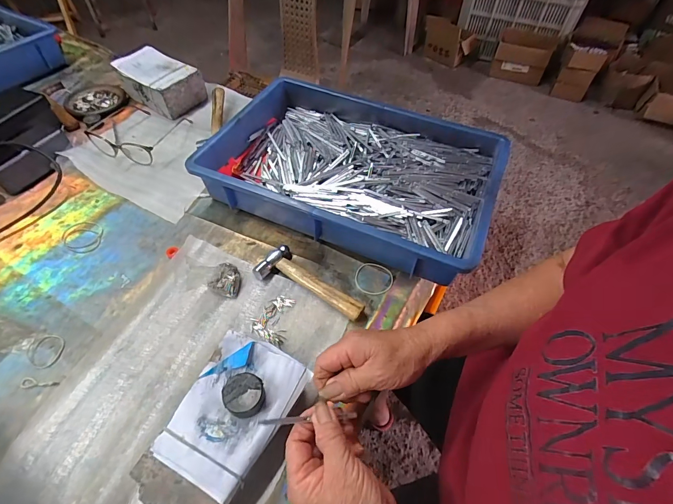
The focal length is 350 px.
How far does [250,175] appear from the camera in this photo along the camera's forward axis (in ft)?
1.921

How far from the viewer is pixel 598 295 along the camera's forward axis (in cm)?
23.7

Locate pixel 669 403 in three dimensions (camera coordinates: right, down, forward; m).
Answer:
(0.165, 0.075, 0.174)

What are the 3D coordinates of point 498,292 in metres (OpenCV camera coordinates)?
(0.160, 0.041, 0.348)

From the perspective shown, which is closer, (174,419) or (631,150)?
(174,419)

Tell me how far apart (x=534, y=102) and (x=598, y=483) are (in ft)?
5.325

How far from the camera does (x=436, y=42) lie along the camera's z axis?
1.597m

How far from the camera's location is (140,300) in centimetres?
45.9

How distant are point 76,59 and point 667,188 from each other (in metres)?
1.049

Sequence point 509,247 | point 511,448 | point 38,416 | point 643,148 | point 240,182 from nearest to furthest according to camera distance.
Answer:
1. point 511,448
2. point 38,416
3. point 240,182
4. point 509,247
5. point 643,148

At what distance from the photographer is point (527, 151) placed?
1.348 meters

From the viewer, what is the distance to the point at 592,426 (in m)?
0.206

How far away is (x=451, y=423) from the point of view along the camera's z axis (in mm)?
377

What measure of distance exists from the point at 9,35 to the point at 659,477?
1195mm

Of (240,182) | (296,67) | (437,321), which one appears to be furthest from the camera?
(296,67)

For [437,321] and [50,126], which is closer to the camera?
[437,321]

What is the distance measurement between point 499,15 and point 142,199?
163.7 centimetres

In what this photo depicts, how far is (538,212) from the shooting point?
1.210m

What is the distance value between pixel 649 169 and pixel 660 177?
0.139 ft

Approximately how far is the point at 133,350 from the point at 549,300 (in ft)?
1.473

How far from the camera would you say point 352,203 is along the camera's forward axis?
0.525m

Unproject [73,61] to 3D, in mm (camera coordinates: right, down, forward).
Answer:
(-589, -426, 788)

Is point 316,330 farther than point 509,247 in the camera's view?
No
